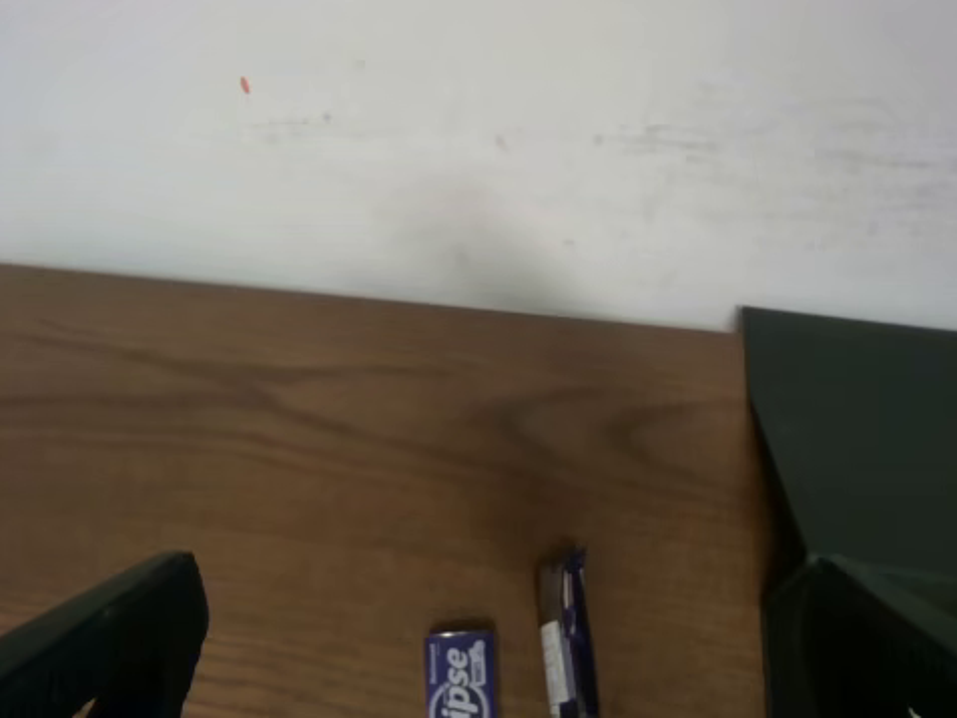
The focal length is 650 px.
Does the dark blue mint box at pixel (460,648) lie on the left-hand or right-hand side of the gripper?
left
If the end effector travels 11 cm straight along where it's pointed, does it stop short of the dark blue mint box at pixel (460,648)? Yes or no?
yes
